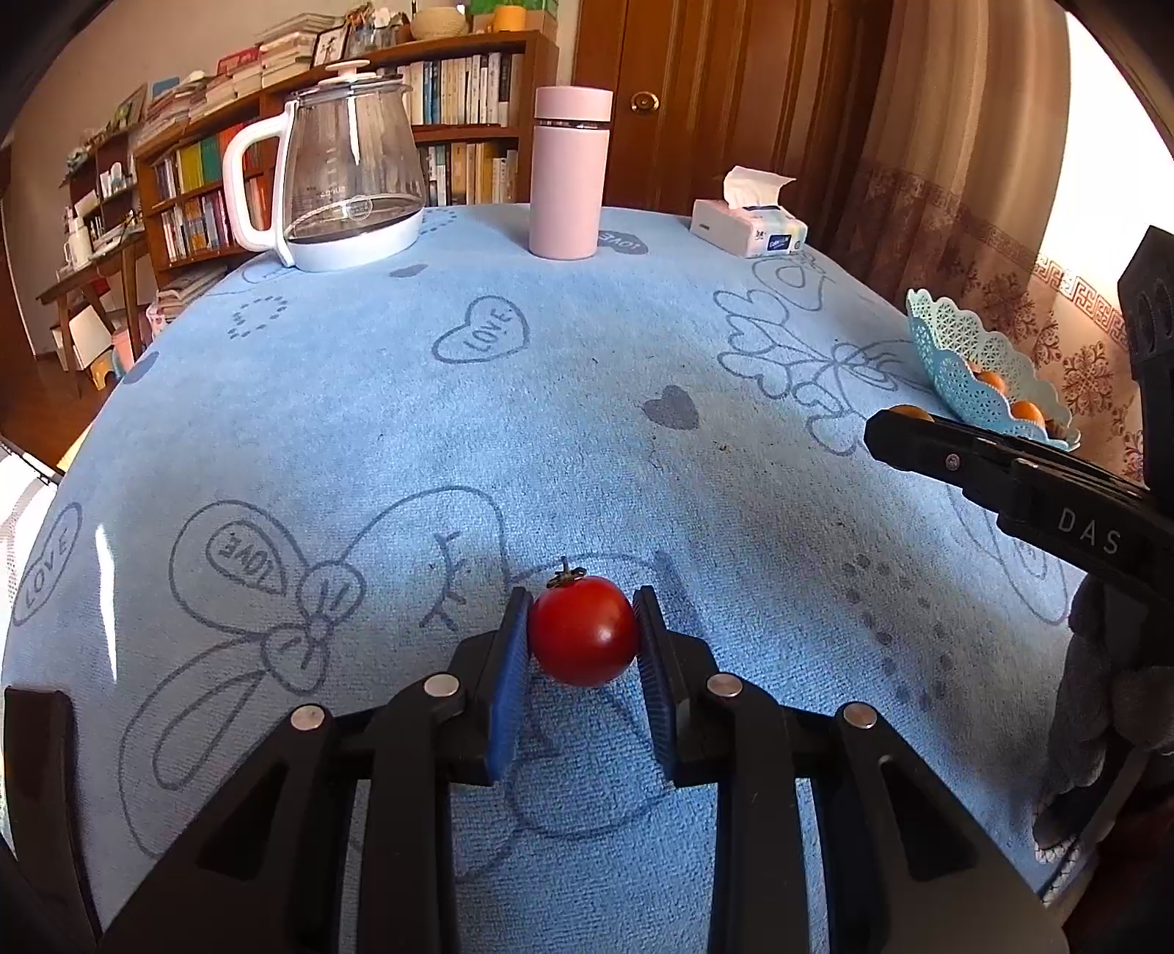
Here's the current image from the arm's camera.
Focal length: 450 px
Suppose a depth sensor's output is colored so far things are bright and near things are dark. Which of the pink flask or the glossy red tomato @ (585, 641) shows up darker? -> the glossy red tomato
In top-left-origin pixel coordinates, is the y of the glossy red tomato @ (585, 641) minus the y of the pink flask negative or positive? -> positive
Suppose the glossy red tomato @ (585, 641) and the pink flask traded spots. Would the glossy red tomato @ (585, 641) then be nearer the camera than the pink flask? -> no
